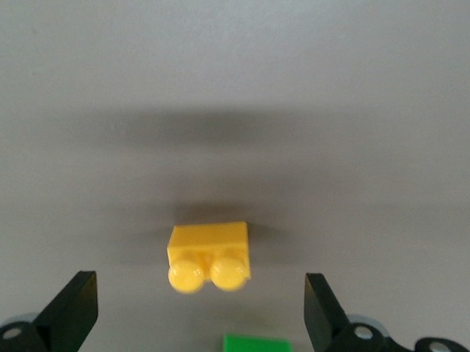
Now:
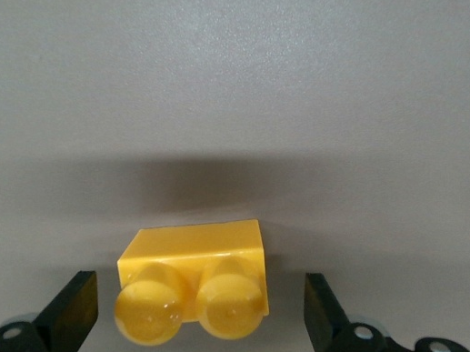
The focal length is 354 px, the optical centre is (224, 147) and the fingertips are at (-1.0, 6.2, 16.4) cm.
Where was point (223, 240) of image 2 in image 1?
[224, 236]
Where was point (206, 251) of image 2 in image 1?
[215, 243]
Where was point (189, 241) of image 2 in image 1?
[205, 236]
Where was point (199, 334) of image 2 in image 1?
[213, 287]
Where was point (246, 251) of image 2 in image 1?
[238, 244]
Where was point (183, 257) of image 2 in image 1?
[202, 247]
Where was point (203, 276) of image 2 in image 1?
[214, 256]
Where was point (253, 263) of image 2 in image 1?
[241, 250]
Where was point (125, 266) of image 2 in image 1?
[171, 251]
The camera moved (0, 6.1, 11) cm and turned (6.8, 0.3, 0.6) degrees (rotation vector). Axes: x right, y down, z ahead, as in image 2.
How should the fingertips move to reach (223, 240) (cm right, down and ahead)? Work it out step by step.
Same point in image 1: (224, 236)
Lens distortion: small
Without the rotation = (224, 236) rotated by (-6.8, -0.3, -0.6) degrees = (223, 282)
Shift in y = 282 − 240 = 42 px
Pixels from centre = 282 − 147 = 135 px
Depth = (focal length × move down − pixels from centre × move ahead) / shift = (354 × 6.1 − 135 × 11) / 42 = (2159.4 − 1485) / 42 = 674.4 / 42 = 16.1 cm
Right of the camera = (x − centre x) × depth / focal length = (223 − 224) × 16.1 / 354 = 0.0 cm
Down from the camera = (y − centre y) × depth / focal length = (240 − 147) × 16.1 / 354 = 4.2 cm
From the fingertips = (right, down, depth) − fingertips = (0.0, 4.2, 16.1) − (-1.0, 6.2, 16.4) = (1.0, -2.0, -0.3) cm
Between the fingers? no
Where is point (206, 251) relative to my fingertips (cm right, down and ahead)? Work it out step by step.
Same point in image 1: (215, 243)
Lens distortion: small
Without the rotation = (215, 243) rotated by (-6.8, -0.3, -0.6) degrees = (214, 290)
Shift in y = 290 − 251 = 39 px
Pixels from centre = 290 − 147 = 143 px
Depth = (focal length × move down − pixels from centre × move ahead) / shift = (354 × 6.1 − 143 × 11) / 39 = (2159.4 − 1573) / 39 = 586.4 / 39 = 15.0 cm
Right of the camera = (x − centre x) × depth / focal length = (206 − 224) × 15.0 / 354 = -0.8 cm
Down from the camera = (y − centre y) × depth / focal length = (251 − 147) × 15.0 / 354 = 4.4 cm
From the fingertips = (right, down, depth) − fingertips = (-0.8, 4.4, 15.0) − (-1.0, 6.2, 16.4) = (0.2, -1.8, -1.4) cm
Between the fingers? no
